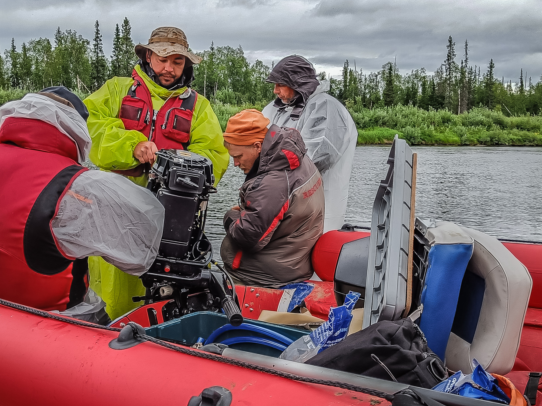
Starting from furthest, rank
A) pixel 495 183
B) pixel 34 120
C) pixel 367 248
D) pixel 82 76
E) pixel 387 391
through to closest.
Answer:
pixel 82 76, pixel 495 183, pixel 367 248, pixel 34 120, pixel 387 391

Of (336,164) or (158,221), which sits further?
(336,164)

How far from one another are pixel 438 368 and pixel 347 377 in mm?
294

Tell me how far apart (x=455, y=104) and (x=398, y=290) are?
71426 mm

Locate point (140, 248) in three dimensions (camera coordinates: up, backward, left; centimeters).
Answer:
(-18, -224, 53)

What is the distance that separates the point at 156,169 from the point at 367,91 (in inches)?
2789

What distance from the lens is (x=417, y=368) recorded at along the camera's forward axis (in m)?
1.47

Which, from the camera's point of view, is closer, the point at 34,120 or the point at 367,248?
the point at 34,120

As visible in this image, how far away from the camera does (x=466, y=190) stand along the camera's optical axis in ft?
40.7

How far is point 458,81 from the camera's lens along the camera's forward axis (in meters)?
72.1

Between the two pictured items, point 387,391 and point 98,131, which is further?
point 98,131

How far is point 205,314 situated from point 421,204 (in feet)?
27.0

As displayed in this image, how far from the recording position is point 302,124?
14.0 ft

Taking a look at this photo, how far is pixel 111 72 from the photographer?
5109 cm

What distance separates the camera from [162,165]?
2.49 meters

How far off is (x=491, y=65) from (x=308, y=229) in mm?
87529

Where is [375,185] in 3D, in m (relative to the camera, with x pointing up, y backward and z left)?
(0.37, -12.13, -2.20)

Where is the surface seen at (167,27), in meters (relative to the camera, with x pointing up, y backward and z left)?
(0.99, -3.15, 0.59)

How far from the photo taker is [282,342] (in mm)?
2102

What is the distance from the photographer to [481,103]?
235 feet

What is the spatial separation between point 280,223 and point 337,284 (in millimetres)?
702

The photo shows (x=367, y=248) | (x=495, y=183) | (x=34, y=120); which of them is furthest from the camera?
(x=495, y=183)

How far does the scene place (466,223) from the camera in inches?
331
